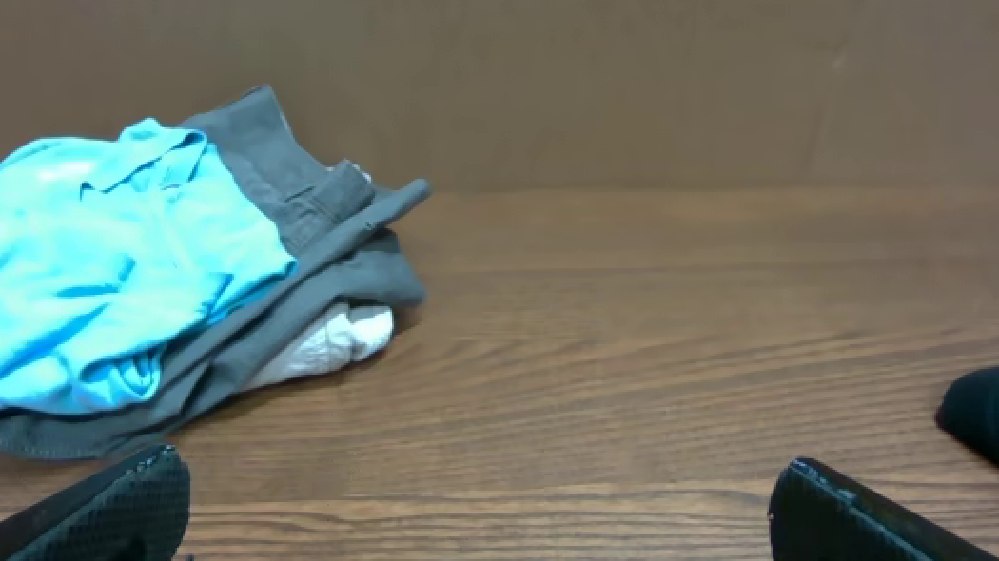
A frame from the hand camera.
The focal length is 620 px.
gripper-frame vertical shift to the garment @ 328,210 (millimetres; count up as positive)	-77
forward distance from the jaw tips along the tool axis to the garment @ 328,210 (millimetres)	312
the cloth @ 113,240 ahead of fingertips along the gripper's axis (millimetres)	237
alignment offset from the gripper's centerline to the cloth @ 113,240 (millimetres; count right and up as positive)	[-204, -65]
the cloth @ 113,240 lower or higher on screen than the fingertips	higher
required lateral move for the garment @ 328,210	left
